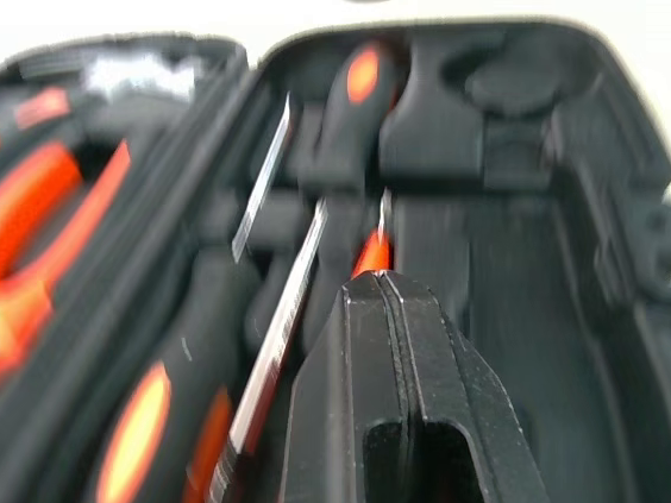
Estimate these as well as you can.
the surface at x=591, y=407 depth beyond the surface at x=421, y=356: 1.8 inches
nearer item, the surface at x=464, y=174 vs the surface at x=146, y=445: the surface at x=146, y=445
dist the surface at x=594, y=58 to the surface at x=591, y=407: 5.3 inches
